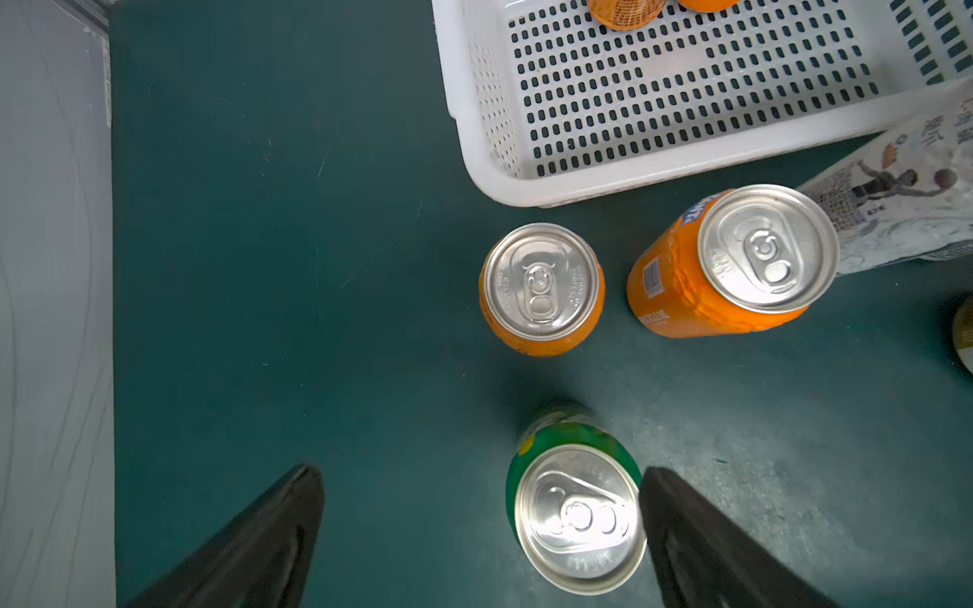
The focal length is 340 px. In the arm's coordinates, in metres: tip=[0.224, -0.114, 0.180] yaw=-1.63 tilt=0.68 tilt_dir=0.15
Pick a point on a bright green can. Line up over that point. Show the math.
Bright green can: pixel (572, 476)
Where the gripper would land: (519, 411)
Offset right in the image: about 0.029 m
Offset up in the image: about -0.011 m
Image right, in the arm's axes = (cos(yaw), sin(yaw)) = (cos(-1.63), sin(-1.63)) = (-0.059, -0.998)
Image up, in the arm's axes = (-sin(yaw), cos(yaw)) = (0.998, -0.059)
Move = offset right * image right + offset up * image up = 0.029 * (-0.059, -0.998) + (-0.011) * (0.998, -0.059) = (-0.013, -0.028) m
Target = tip + move = (0.224, -0.114) + (-0.013, -0.028) = (0.211, -0.142) m
Length of the move = sqrt((-0.013)^2 + (-0.028)^2) = 0.031 m
Lined up already (within 0.02 m)? 0.031 >= 0.02, so no
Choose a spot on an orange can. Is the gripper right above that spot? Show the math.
Orange can: pixel (735, 271)
Where the gripper would land: (519, 411)
Offset right in the image: about 0.102 m
Offset up in the image: about 0.068 m
Image right, in the arm's axes = (cos(yaw), sin(yaw)) = (cos(-1.63), sin(-1.63)) = (-0.059, -0.998)
Image up, in the arm's axes = (-sin(yaw), cos(yaw)) = (0.998, -0.059)
Move = offset right * image right + offset up * image up = 0.102 * (-0.059, -0.998) + 0.068 * (0.998, -0.059) = (0.062, -0.106) m
Target = tip + move = (0.224, -0.114) + (0.062, -0.106) = (0.286, -0.220) m
Length of the move = sqrt(0.062^2 + (-0.106)^2) = 0.123 m
Lined up (within 0.02 m)? 0.123 >= 0.02, so no
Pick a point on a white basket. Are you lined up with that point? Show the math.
White basket: pixel (768, 77)
Where the gripper would land: (519, 411)
Offset right in the image: about 0.200 m
Offset up in the image: about 0.235 m
Image right, in the arm's axes = (cos(yaw), sin(yaw)) = (cos(-1.63), sin(-1.63)) = (-0.059, -0.998)
Image up, in the arm's axes = (-sin(yaw), cos(yaw)) = (0.998, -0.059)
Move = offset right * image right + offset up * image up = 0.200 * (-0.059, -0.998) + 0.235 * (0.998, -0.059) = (0.223, -0.213) m
Target = tip + move = (0.224, -0.114) + (0.223, -0.213) = (0.447, -0.327) m
Length of the move = sqrt(0.223^2 + (-0.213)^2) = 0.308 m
Lined up (within 0.02 m)? 0.308 >= 0.02, so no
